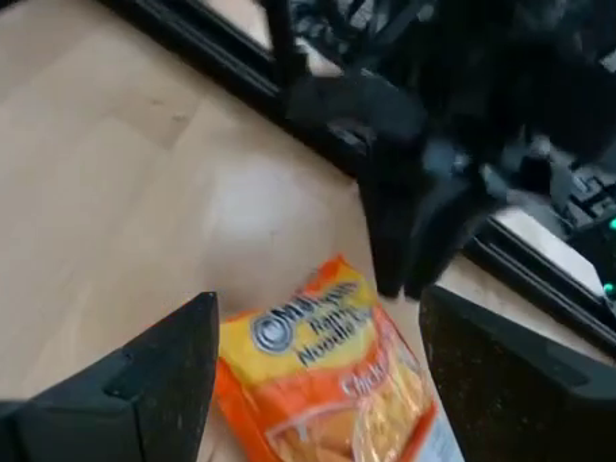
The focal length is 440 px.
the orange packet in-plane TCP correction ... right 2.0 cm, down 8.4 cm
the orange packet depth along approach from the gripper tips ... 7.9 cm
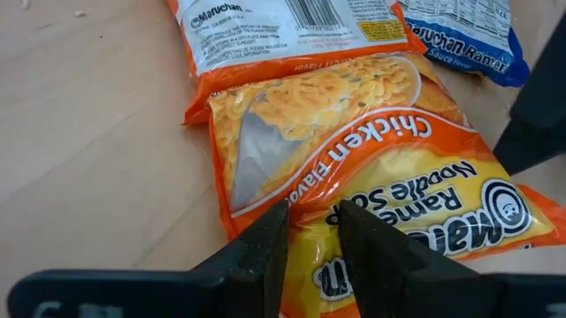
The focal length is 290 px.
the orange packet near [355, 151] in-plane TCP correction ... right 1.6 cm, up 2.3 cm
